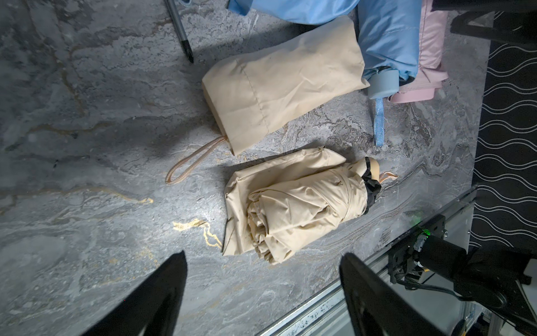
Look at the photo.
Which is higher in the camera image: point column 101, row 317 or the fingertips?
the fingertips

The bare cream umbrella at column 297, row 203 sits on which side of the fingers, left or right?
right

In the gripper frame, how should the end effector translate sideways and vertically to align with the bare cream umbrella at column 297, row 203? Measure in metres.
right: 0.030 / down: 0.025

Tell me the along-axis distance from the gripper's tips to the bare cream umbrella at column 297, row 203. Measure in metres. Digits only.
0.076

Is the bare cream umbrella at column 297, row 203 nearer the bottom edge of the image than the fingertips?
no

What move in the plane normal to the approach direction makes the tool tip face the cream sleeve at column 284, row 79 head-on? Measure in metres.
right: 0.017 / up: 0.073

